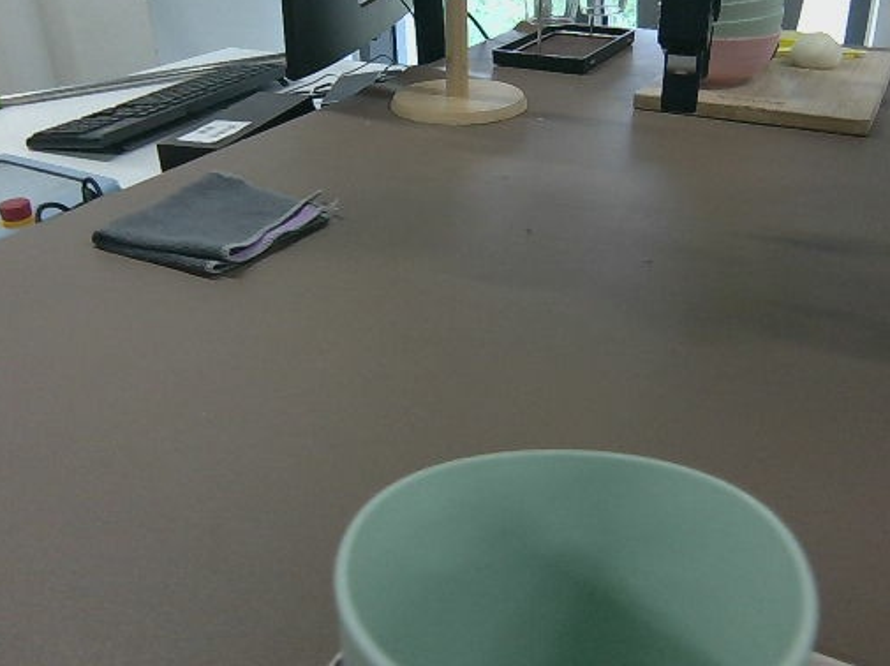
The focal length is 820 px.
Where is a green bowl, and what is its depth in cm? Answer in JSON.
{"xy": [645, 529], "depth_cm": 17.3}
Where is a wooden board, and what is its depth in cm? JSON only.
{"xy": [825, 101], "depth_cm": 83.7}
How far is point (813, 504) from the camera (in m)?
0.341
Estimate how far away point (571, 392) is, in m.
0.415
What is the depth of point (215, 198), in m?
0.623
